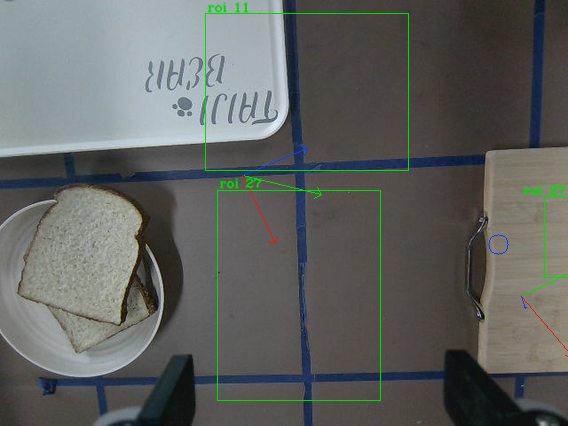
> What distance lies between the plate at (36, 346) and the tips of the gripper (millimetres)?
434
